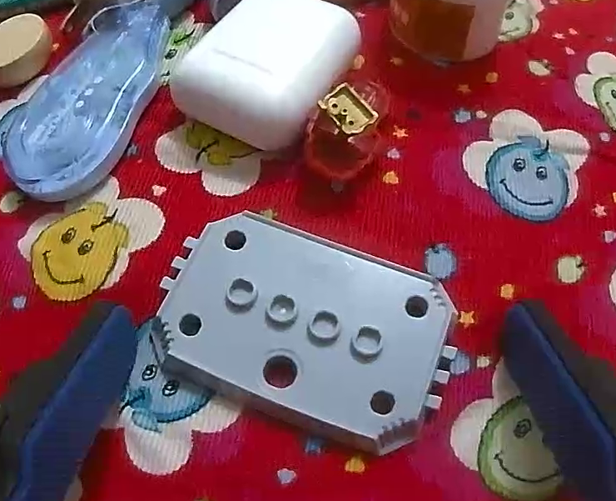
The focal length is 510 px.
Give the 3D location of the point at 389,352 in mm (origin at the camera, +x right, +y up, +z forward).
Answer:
(17, -22, 109)

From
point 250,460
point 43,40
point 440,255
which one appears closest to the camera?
point 250,460

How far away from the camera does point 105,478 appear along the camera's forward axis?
101 millimetres

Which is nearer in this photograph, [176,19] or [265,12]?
[265,12]

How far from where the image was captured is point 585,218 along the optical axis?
12.7cm

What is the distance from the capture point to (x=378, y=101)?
5.57 inches

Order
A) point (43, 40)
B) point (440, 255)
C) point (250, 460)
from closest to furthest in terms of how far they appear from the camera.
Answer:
point (250, 460) < point (440, 255) < point (43, 40)

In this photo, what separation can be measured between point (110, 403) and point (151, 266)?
3.8 centimetres

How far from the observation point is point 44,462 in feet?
0.236

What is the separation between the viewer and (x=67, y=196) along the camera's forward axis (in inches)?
5.14

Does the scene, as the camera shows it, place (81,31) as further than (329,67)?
Yes

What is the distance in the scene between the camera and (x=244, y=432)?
107mm

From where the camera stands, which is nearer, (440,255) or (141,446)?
(141,446)

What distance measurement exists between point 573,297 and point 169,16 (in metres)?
0.155

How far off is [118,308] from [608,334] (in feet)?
0.375

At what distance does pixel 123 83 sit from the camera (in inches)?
5.50

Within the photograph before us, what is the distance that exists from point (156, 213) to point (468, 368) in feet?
0.287

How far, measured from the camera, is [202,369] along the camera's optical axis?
0.108m

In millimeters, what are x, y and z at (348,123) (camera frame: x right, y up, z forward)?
(10, 32, 127)

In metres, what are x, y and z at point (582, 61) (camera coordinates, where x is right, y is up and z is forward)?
(0.098, 0.064, 0.155)

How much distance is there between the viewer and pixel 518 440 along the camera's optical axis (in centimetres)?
10.3

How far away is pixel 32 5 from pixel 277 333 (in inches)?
6.63

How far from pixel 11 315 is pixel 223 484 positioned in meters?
0.069
